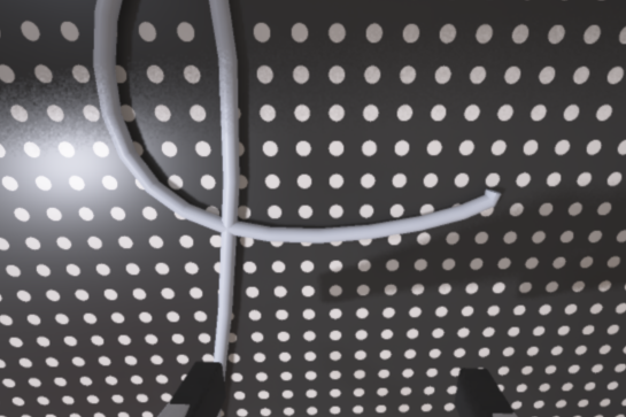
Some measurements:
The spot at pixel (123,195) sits 11 cm from the gripper's fingertips.
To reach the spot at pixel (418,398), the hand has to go right.
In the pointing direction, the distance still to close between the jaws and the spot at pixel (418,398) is 6 cm.
